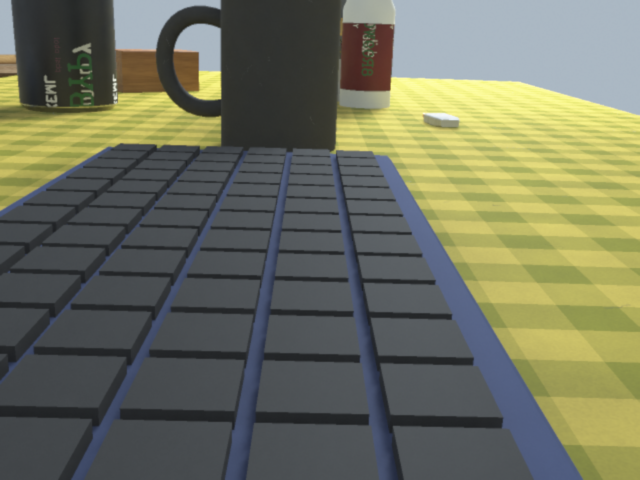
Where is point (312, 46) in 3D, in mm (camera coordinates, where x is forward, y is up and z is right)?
(382, 103, -4)

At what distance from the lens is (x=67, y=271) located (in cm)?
15.4

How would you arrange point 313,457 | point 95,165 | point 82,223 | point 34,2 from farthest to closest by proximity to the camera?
point 34,2
point 95,165
point 82,223
point 313,457

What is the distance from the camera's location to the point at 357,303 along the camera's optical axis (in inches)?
5.87

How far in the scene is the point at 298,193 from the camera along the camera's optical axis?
0.760 feet

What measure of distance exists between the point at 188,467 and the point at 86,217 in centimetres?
12.3

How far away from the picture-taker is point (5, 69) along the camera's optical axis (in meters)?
1.846

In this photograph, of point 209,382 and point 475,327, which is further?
point 475,327

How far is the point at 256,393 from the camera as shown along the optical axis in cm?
11.1

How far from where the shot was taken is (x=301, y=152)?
1.007 feet

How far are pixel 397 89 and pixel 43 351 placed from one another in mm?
778

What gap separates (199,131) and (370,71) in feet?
0.717

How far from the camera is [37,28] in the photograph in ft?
1.702

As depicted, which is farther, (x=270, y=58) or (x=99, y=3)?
(x=99, y=3)

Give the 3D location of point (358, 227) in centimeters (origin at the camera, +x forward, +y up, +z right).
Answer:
(19.5, 0.3, 1.0)

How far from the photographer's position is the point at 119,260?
0.161m

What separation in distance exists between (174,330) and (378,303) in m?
0.040

